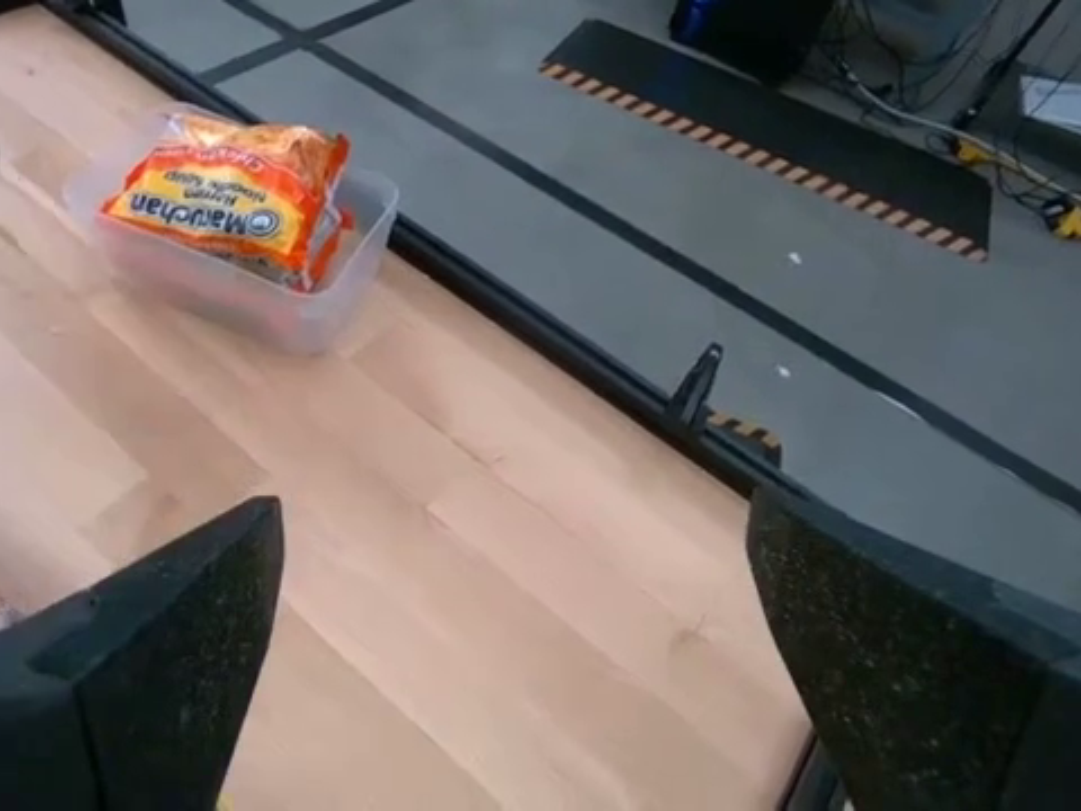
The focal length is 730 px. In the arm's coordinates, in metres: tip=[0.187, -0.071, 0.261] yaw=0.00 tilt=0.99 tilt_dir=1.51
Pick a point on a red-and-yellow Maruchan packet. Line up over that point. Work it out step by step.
Red-and-yellow Maruchan packet: at (228, 190)
Where the gripper would land: (410, 798)
Offset right in the picture ~ -0.126 m
Offset up in the picture ~ 0.314 m
Picture right, in the arm's axes = (cos(yaw), sin(yaw)) = (cos(0.00), sin(0.00)) = (1.000, 0.000)
Picture up, in the arm's axes = (-sin(yaw), cos(yaw)) = (0.000, 1.000)
Move = offset right * picture right + offset up * picture up = -0.126 * (1.000, 0.000) + 0.314 * (0.000, 1.000) = (-0.126, 0.314) m
Target = tip + move = (0.187, -0.071) + (-0.126, 0.314) = (0.061, 0.243) m
Length of the move = sqrt((-0.126)**2 + 0.314**2) = 0.338 m
Lined up before moving (within 0.02 m)? 0.338 >= 0.02, so no
